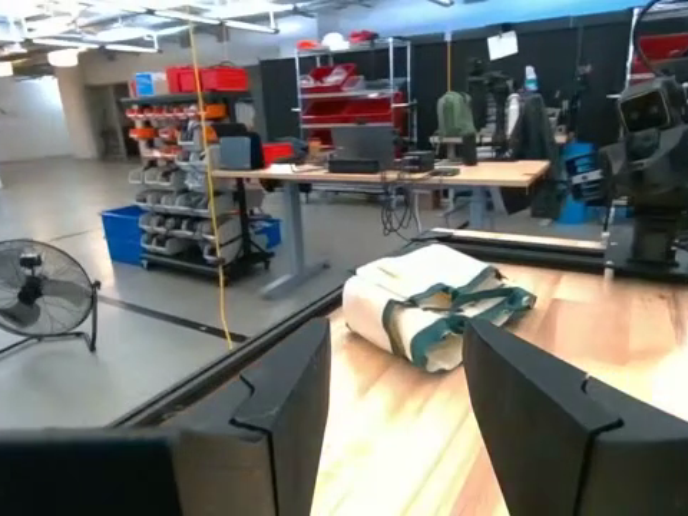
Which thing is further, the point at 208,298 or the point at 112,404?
the point at 208,298

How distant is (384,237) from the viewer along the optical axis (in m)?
4.057

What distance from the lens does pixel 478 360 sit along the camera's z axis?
0.093 meters

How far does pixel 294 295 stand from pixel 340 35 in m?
3.032

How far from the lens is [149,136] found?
3.250 m

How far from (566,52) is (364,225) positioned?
2.234 metres

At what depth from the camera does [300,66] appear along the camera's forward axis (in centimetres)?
466.5

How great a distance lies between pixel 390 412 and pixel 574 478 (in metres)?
0.357

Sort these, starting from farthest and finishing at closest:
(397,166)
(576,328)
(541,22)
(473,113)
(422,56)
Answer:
(422,56) → (541,22) → (473,113) → (397,166) → (576,328)

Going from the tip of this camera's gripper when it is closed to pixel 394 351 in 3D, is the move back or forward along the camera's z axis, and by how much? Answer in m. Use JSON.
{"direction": "forward", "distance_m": 0.355}

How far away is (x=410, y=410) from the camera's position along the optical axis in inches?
15.77

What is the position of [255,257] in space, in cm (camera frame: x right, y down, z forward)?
(-63.0, -0.5, 335.2)

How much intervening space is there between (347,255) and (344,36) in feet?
8.576

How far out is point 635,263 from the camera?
652 millimetres

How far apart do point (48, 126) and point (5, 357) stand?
4.448 metres

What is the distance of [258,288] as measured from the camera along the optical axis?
10.166 feet

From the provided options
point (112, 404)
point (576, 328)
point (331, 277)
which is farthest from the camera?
point (331, 277)

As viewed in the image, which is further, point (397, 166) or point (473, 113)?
point (473, 113)

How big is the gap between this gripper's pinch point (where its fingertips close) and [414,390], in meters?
0.342

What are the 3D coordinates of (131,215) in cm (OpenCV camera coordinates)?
(-161.5, -32.1, 356.2)

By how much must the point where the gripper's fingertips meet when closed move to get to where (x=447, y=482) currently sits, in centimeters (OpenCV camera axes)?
(6.0, 13.8, 21.3)

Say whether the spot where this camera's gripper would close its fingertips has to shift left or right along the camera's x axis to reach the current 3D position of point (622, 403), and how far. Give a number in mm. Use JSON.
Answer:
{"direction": "right", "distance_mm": 26}

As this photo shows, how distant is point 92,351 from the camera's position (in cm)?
239.2

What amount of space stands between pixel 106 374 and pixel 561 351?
221.8 cm

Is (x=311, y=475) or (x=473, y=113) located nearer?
(x=311, y=475)

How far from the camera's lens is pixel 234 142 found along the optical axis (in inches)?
105.59

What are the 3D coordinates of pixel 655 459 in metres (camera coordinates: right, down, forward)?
(0.032, 0.021, 0.046)
